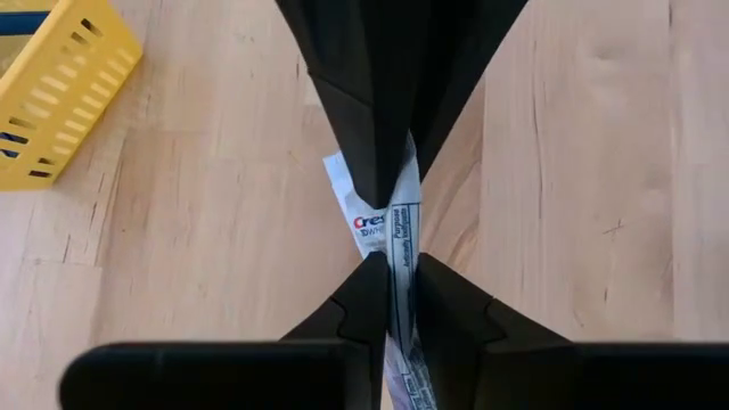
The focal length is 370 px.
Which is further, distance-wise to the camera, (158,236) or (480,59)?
(158,236)

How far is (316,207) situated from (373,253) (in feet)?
0.272

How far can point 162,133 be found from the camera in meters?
0.191

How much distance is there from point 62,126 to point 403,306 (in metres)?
0.182

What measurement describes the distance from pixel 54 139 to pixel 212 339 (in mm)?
120

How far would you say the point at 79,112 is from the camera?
175 mm

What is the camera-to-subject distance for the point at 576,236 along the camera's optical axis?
177 millimetres

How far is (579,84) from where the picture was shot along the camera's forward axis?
0.188 m

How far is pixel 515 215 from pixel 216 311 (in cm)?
15.2

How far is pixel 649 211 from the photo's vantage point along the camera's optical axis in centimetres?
17.8

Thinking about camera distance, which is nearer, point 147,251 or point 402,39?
point 402,39

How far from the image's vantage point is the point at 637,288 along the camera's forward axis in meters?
0.173

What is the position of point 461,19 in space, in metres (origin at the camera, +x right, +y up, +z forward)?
(0.020, 0.039, 0.077)

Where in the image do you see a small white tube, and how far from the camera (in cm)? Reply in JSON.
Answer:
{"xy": [392, 228], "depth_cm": 9.6}

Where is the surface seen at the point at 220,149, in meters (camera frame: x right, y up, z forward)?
(-0.076, 0.030, 0.189)

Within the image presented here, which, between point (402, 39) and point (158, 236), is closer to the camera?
point (402, 39)

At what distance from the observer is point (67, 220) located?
0.187 metres

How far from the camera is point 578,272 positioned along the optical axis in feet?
0.575
